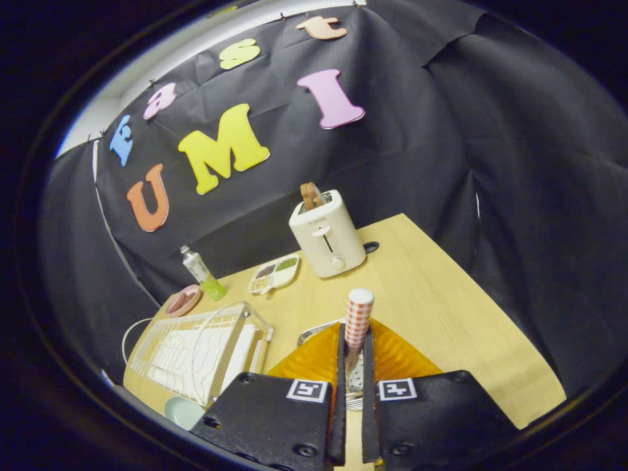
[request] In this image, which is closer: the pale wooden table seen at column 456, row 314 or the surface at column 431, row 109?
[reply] The pale wooden table seen at column 456, row 314.
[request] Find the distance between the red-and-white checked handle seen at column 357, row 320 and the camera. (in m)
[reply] It's about 0.098 m away.
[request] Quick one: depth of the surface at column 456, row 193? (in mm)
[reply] Close to 672 mm.
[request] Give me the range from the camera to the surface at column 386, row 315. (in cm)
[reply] About 28.2 cm from the camera.
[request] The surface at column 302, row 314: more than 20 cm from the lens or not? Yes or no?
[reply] Yes.
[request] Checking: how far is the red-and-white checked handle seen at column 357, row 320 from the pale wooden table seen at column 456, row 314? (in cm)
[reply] I get 21.1 cm.
